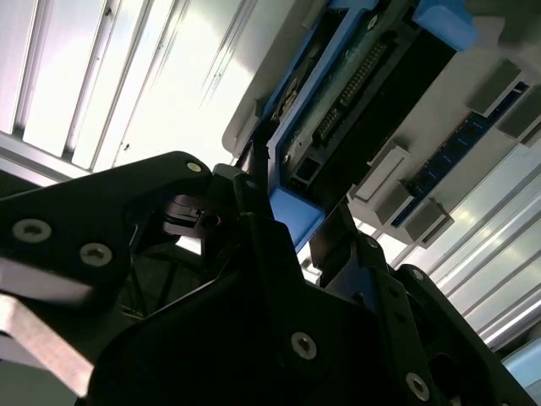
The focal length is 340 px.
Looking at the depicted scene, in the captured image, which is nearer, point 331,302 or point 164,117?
point 331,302

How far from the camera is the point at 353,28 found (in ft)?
0.396

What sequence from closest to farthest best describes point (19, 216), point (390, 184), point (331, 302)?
point (19, 216) < point (331, 302) < point (390, 184)

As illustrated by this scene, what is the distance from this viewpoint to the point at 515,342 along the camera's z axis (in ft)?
1.291

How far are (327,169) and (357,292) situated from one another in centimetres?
4.1

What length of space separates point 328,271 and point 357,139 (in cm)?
5.1

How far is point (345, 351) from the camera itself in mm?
74

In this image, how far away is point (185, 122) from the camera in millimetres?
268

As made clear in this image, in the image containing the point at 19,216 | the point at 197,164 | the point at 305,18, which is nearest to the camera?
the point at 19,216

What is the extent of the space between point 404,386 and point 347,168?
67mm

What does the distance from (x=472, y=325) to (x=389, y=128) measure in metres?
0.387

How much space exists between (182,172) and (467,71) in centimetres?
23.7

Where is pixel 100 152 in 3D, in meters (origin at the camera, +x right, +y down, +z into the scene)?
(-0.141, -0.041, 0.280)

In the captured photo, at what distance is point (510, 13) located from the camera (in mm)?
118

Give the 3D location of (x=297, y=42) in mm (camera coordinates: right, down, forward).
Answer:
(20, -112, 236)

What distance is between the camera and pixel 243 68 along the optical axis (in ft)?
0.810

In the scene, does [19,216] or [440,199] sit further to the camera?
[440,199]

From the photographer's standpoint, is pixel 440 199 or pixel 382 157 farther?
pixel 440 199

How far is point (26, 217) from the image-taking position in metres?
0.063

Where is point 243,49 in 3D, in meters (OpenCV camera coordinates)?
(-0.018, -0.109, 0.240)

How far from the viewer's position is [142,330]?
0.061 metres

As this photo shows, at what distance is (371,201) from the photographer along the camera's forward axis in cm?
28.9

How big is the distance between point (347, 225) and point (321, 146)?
0.034 metres
